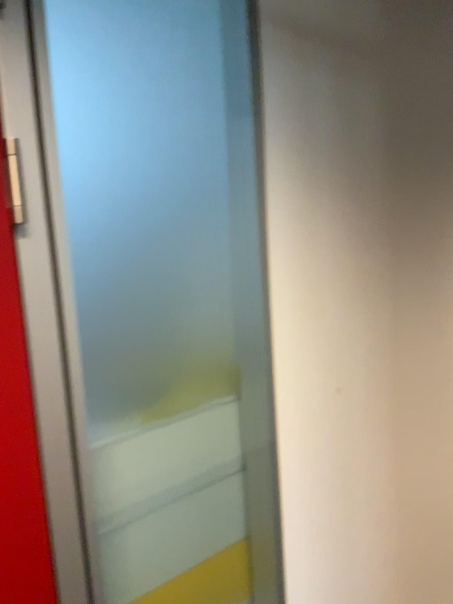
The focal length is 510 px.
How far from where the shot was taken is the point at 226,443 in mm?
1172

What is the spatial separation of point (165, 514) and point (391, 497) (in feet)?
2.53

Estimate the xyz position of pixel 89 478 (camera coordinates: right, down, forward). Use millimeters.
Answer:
(-243, 329, 910)

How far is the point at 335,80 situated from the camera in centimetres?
120

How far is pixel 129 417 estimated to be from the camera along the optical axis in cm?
103

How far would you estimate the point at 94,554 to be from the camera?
3.00ft

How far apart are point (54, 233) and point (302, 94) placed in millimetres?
656

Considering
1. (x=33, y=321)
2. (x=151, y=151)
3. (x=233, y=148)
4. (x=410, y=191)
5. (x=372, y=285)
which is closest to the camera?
(x=33, y=321)

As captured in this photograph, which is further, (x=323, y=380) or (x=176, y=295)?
(x=323, y=380)

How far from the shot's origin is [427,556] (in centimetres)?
173

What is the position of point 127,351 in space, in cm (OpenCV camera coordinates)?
(-19, 11, 100)

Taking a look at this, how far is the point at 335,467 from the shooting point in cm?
131

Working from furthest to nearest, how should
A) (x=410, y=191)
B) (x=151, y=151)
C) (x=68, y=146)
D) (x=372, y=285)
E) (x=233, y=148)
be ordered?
(x=410, y=191) > (x=372, y=285) > (x=233, y=148) > (x=151, y=151) > (x=68, y=146)

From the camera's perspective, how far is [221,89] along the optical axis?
3.54ft

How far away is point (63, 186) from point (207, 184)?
33 centimetres

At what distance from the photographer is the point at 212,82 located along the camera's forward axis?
1.08m

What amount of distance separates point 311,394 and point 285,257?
34 centimetres

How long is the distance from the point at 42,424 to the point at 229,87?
0.76m

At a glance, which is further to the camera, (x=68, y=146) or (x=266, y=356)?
(x=266, y=356)

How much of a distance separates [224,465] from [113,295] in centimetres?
49

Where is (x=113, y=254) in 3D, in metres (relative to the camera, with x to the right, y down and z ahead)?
(-0.21, -0.08, 0.97)

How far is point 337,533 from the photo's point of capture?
132 cm
